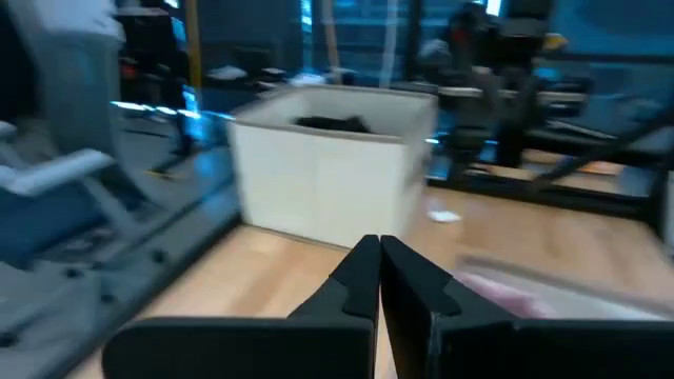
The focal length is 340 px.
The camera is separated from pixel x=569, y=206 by 72.2cm.
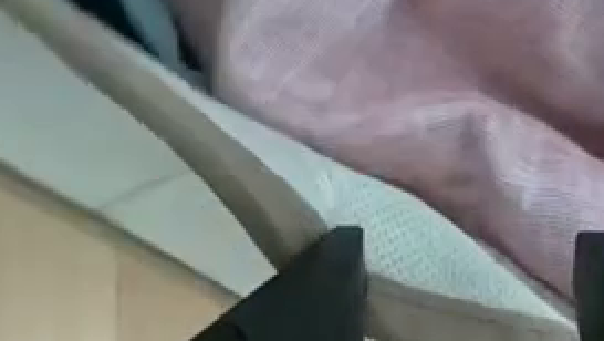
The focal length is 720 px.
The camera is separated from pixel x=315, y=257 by 9.3cm.
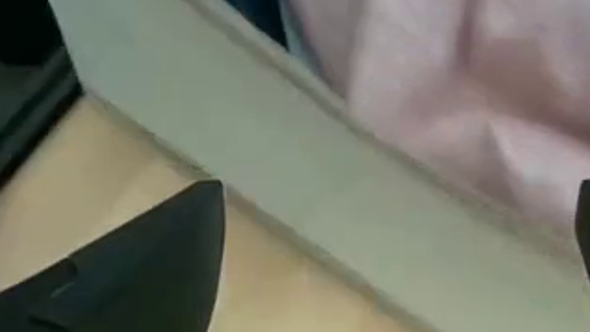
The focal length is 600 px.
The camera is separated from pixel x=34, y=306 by 6.6cm.
